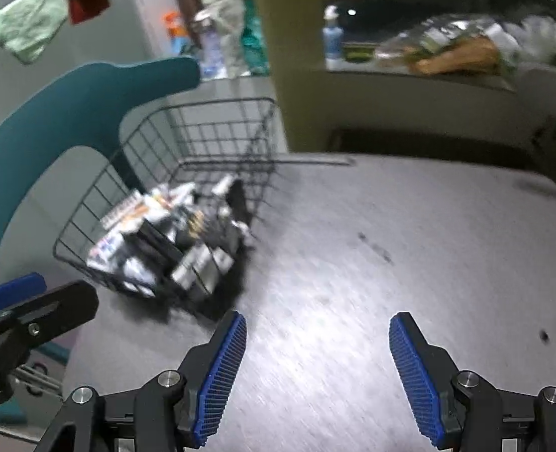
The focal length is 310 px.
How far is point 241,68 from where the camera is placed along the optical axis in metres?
1.025

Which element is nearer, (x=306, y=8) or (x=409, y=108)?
(x=306, y=8)

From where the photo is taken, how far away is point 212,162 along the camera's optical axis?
1.798 ft

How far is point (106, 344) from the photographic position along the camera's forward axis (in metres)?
0.353

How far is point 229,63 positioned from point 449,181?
0.888 m

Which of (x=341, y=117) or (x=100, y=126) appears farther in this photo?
(x=341, y=117)

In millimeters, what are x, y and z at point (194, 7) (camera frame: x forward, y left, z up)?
(1043, 384, 918)

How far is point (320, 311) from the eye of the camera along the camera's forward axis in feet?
1.093

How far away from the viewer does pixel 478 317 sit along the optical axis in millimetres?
286

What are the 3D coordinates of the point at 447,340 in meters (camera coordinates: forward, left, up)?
(0.280, -0.179, -0.122)

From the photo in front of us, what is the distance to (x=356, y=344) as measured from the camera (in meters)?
0.301

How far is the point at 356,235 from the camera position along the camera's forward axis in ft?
1.282

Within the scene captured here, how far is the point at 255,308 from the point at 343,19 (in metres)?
0.940

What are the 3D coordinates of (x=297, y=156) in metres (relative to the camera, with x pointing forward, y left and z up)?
(0.515, -0.031, 0.118)

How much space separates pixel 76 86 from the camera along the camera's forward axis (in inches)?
14.68

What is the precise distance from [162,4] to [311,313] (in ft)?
4.184

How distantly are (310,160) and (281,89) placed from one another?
0.199 meters

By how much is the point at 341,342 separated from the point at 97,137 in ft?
1.597

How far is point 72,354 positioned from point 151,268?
20.9 cm

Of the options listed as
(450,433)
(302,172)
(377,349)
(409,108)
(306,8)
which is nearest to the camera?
(450,433)

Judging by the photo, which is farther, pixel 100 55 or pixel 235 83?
pixel 235 83

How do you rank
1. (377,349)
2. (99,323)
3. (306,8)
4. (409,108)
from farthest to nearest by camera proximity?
(409,108) > (306,8) > (99,323) > (377,349)

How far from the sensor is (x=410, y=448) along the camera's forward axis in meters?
0.218
